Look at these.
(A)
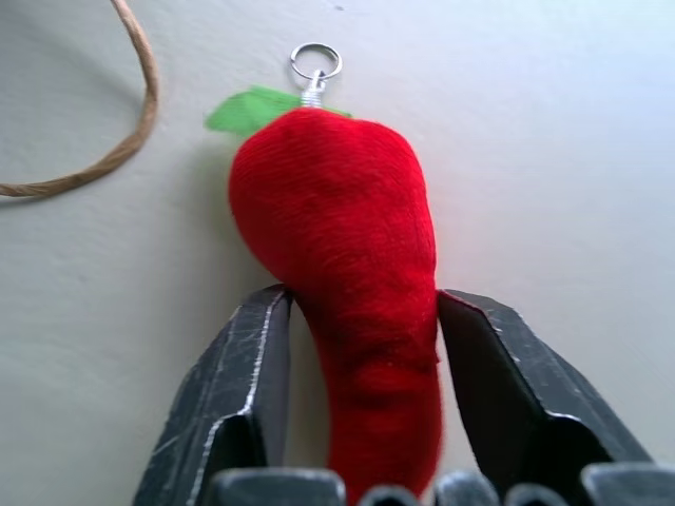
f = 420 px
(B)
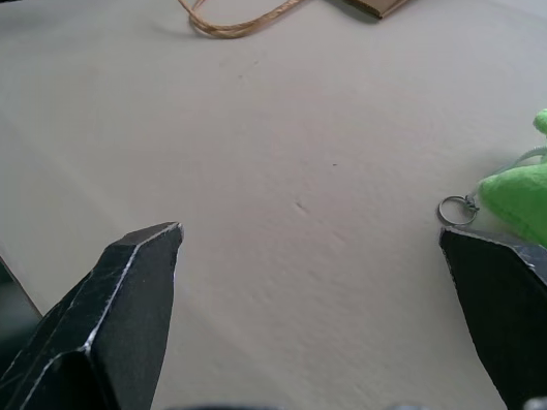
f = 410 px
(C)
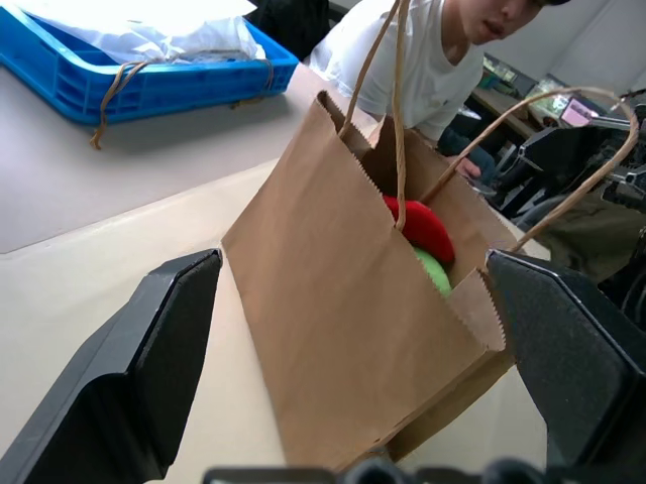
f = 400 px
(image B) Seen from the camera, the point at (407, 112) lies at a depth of 222 millimetres.
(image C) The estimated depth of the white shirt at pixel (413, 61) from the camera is 879 millimetres.
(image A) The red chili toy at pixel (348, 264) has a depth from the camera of 86 millimetres.
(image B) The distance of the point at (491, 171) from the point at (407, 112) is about 55 millimetres.
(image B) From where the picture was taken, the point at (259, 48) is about 275 millimetres away.
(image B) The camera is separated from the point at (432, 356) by 153 millimetres.
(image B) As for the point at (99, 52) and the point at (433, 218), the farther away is the point at (99, 52).
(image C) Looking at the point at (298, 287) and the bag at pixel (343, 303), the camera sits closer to the bag at pixel (343, 303).
